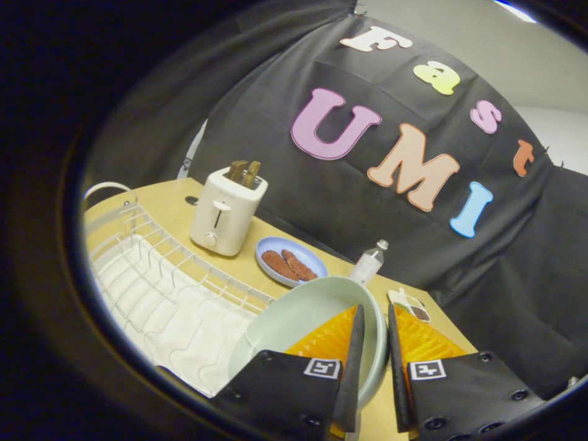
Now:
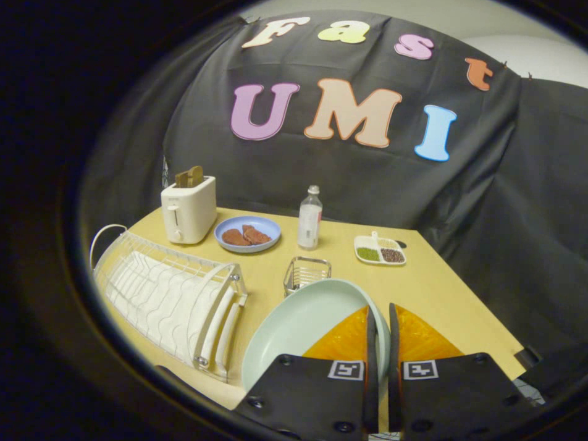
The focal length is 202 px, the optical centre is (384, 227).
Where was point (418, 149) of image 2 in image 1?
[453, 221]
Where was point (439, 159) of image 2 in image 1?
[466, 235]
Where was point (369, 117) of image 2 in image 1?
[427, 179]
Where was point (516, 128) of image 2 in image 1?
[531, 216]
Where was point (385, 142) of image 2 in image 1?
[429, 207]
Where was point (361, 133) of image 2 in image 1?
[414, 192]
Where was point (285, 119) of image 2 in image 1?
[353, 148]
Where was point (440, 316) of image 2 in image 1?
hidden
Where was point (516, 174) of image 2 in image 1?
[519, 257]
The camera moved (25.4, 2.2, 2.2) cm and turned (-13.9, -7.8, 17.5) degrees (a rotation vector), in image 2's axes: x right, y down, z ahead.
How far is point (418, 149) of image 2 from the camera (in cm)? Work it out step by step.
In image 1: (453, 221)
Lens distortion: too large to triangulate
Depth ~ 85.8 cm
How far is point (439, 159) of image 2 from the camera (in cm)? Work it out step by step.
In image 1: (466, 235)
Lens distortion: too large to triangulate
Depth ~ 90.2 cm
